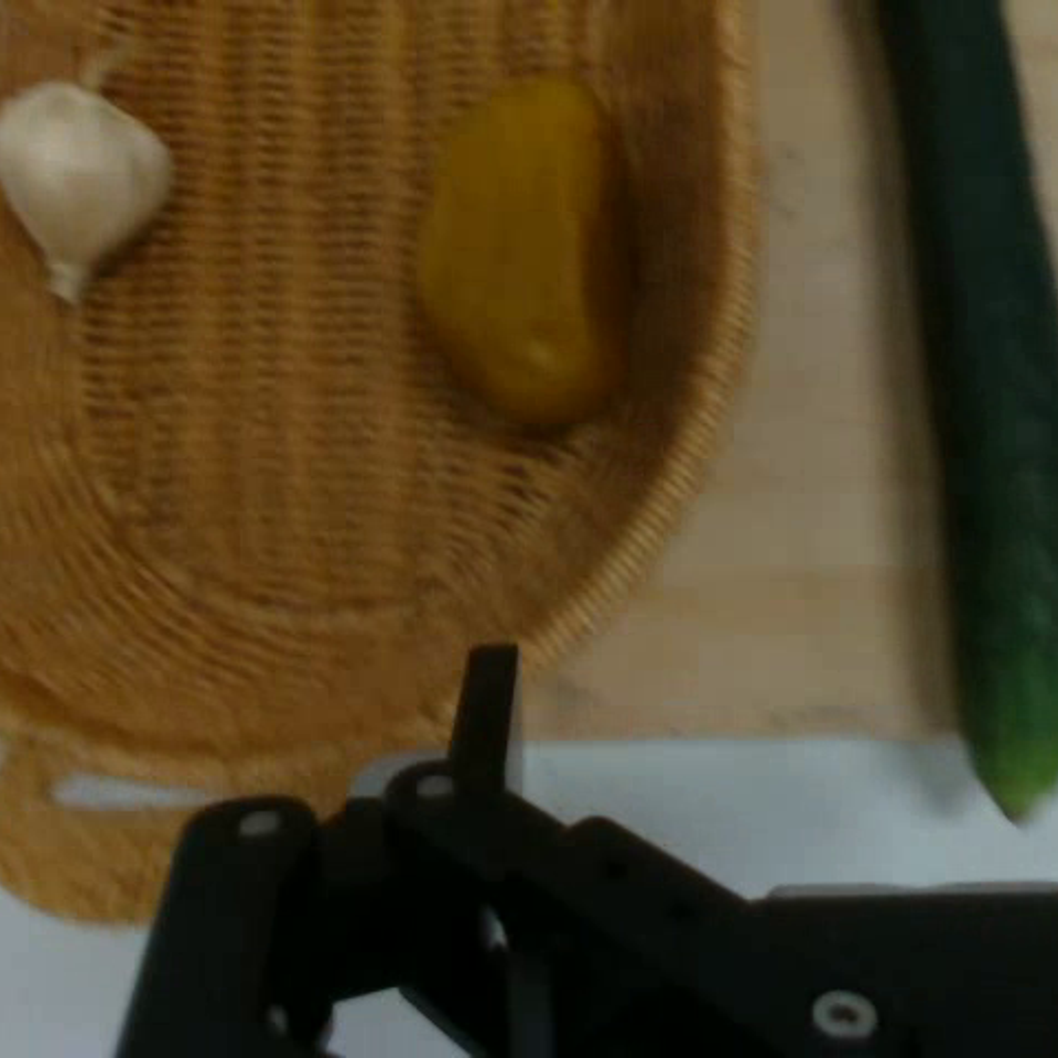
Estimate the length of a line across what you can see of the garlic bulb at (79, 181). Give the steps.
Real size ≈ 4.6 cm
Endpoints: (16, 213), (160, 141)
Apparent size = √((160 − 16)² + (213 − 141)²) = 161 px
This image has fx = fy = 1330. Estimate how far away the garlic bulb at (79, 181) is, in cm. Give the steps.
Distance from the camera = focal length × real size ÷ apparent size = 1330 × 4.6 ÷ 161 = 38.0 cm
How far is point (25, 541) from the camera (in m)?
0.39
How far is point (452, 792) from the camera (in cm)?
13.3
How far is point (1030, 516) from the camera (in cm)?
32.5
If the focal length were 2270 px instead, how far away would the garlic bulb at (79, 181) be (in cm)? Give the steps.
Distance from the camera = focal length × real size ÷ apparent size = 2270 × 4.6 ÷ 161 = 64.9 cm
